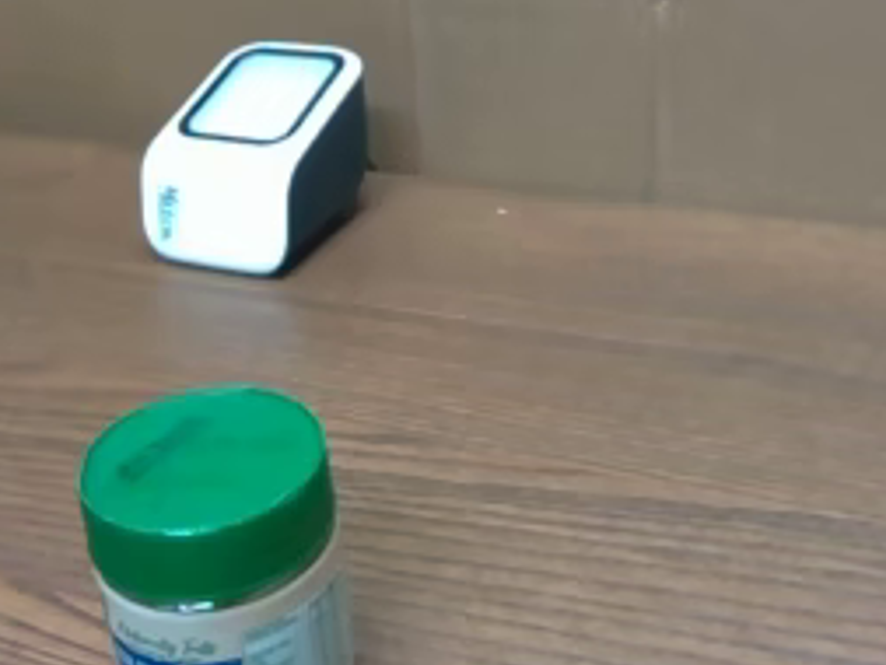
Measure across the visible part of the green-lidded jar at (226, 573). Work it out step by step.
Physical size ≈ 5.9 cm
Edge pixels: (106, 598), (336, 552)
Size in the image = sqrt((336 - 106)^2 + (598 - 552)^2) = 235 px
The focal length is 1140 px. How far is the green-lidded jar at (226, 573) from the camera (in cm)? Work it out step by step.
Depth = focal length * physical size / size in the image = 1140 * 5.9 / 235 = 28.6 cm
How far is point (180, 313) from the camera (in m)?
0.553
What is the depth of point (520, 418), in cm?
45.9
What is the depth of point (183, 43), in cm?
74.5
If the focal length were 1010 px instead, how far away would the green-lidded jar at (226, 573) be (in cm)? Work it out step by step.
Depth = focal length * physical size / size in the image = 1010 * 5.9 / 235 = 25.4 cm
